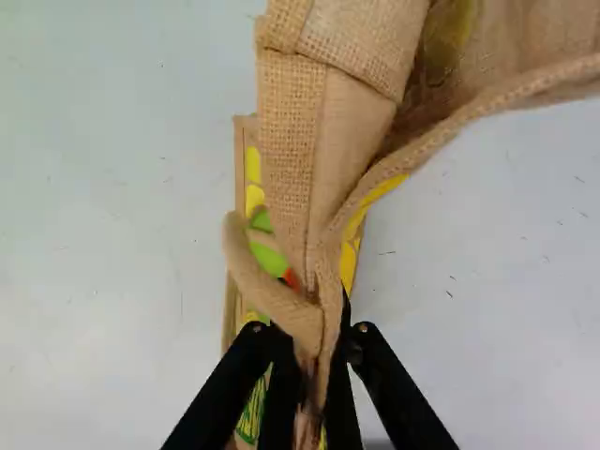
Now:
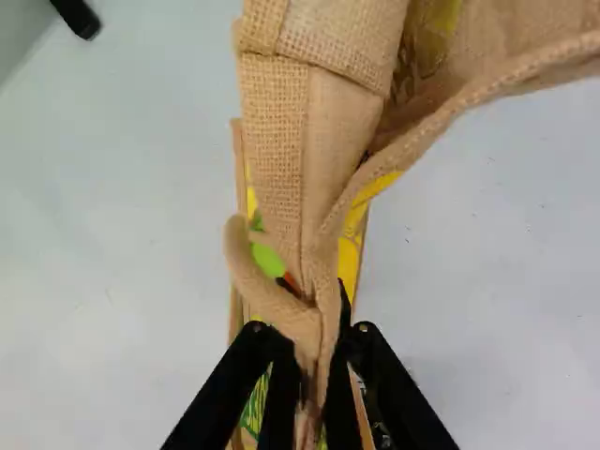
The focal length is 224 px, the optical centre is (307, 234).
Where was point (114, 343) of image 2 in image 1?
[62, 413]
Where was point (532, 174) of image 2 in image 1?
out of view
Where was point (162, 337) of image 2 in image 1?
[117, 411]
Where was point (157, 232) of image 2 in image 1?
[92, 282]
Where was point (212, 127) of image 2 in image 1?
[157, 131]
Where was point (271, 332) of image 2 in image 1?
on the gripper
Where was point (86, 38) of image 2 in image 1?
out of view
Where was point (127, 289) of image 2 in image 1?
[64, 353]
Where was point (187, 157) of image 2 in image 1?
[125, 178]
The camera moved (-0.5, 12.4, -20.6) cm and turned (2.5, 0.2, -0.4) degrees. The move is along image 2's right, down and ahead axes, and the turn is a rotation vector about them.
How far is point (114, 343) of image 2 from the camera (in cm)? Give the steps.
In image 1: (62, 413)
Lens distortion: too large to triangulate
Depth ≈ 73.0 cm
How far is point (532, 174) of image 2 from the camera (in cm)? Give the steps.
In image 1: out of view, so can't triangulate
Depth ≈ 61.4 cm
